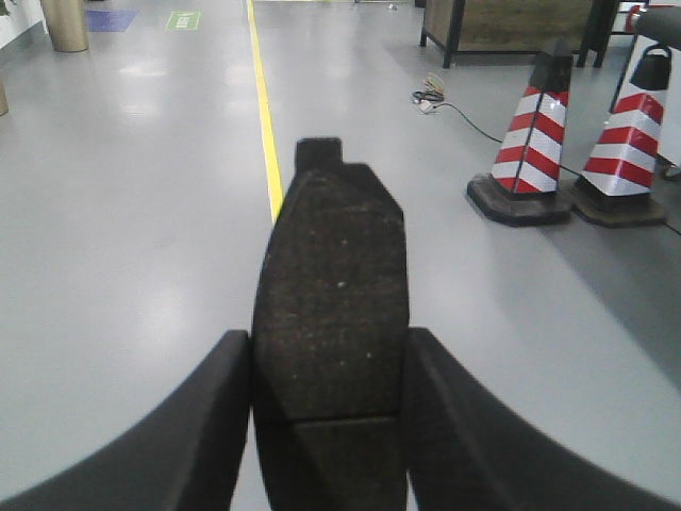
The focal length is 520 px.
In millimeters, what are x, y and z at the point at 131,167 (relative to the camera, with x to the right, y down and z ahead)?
(-873, -288, 2335)

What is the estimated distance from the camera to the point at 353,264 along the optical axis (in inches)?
5.55

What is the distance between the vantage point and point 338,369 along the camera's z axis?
0.141 metres

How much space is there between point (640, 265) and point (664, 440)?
0.759m

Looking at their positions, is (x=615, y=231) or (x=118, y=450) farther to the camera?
(x=615, y=231)

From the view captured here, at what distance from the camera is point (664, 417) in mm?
1325

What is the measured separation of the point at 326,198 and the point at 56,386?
1.437 m

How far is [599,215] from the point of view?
6.830 feet

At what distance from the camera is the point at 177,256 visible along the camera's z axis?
5.902 feet

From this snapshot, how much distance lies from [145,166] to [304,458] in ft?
7.796

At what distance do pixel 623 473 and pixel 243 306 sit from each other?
1058 millimetres

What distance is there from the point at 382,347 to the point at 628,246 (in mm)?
2114

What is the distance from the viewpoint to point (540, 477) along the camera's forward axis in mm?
71

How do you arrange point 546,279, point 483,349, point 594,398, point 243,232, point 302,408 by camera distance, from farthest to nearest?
point 243,232 > point 546,279 > point 483,349 > point 594,398 > point 302,408

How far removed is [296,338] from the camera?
13.9 centimetres

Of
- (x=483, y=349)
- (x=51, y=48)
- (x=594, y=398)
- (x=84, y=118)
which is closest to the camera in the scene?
(x=594, y=398)

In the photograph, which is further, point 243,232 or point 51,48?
point 51,48

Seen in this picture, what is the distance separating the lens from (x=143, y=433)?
8.3 cm

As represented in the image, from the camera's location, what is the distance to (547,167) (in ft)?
6.669

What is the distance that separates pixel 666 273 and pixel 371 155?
4.244 feet

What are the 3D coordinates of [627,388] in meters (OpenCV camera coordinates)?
(0.791, 0.412, 1.401)

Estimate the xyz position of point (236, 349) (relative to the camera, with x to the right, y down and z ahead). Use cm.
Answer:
(-2.2, 2.8, 12.7)
